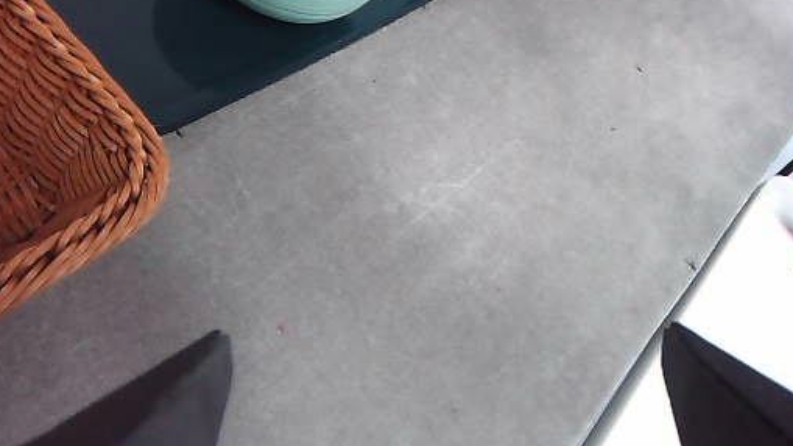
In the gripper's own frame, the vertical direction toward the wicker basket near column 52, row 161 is down.
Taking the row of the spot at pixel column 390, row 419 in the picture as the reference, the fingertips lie above it.
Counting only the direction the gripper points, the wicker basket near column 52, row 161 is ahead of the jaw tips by 17.7 cm.
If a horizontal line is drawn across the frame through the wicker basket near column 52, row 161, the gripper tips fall below it.
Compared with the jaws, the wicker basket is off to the left.
